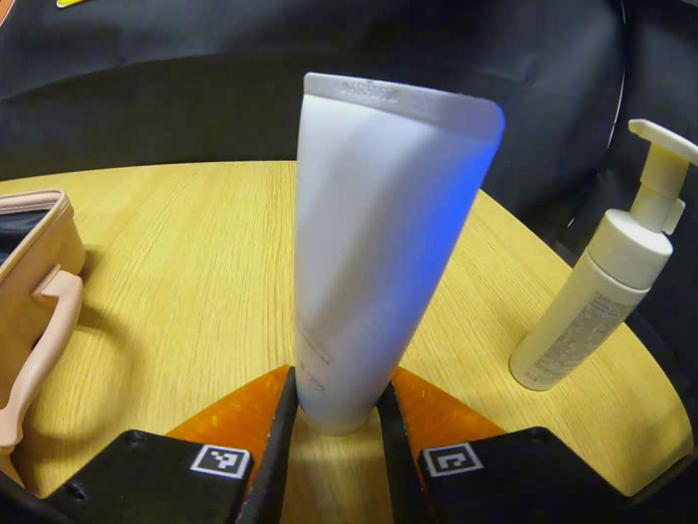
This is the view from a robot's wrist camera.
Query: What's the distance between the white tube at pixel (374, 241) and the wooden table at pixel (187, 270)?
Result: Approximately 214 millimetres
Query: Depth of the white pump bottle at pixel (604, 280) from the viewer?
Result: Approximately 103 millimetres
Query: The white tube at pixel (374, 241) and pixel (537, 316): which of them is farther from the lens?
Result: Pixel (537, 316)
